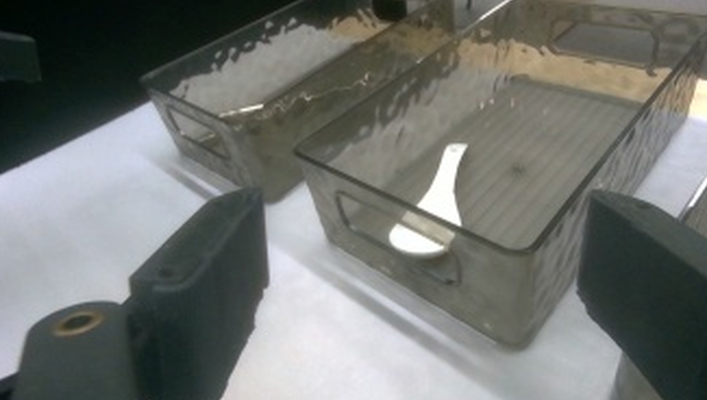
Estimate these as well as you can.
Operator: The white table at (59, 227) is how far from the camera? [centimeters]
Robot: 40.6 cm
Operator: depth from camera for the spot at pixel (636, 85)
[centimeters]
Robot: 36.3 cm
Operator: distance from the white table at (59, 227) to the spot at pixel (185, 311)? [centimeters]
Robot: 40.6 cm
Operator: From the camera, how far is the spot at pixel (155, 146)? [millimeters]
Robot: 477 mm
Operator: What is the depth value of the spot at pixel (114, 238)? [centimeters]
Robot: 38.0 cm
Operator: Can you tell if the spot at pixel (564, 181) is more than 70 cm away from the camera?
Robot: no
